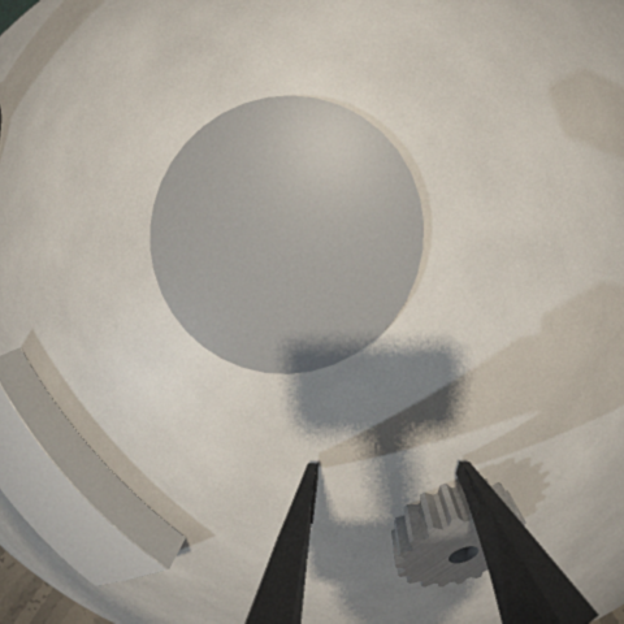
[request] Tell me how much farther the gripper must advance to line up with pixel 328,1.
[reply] 0.3 inches
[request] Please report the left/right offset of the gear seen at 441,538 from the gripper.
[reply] right by 0.8 inches
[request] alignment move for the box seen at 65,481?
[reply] left by 6.2 inches and down by 0.7 inches
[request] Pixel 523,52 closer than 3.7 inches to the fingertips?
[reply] no
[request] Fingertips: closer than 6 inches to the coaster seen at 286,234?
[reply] yes
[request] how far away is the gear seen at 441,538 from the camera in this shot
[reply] 3.9 inches
